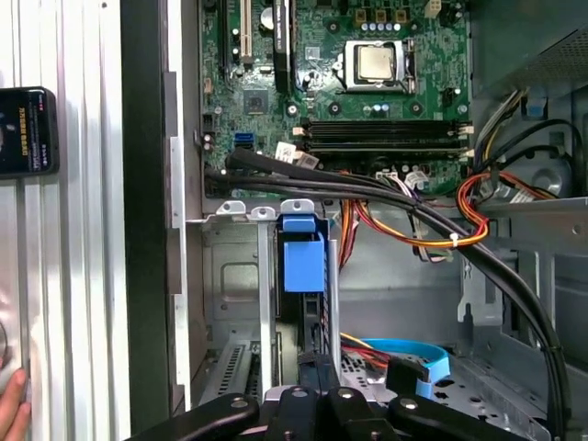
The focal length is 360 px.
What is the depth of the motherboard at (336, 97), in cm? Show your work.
Physical span ~ 24.2 cm
Edge pixels: (203, 97), (468, 97)
Span in pixels = 468 - 203 = 265 px
Depth = focal length * physical span / span in pixels = 360 * 24.2 / 265 = 32.9 cm
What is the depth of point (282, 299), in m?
0.191
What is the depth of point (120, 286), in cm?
33.9
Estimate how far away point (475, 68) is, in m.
0.337
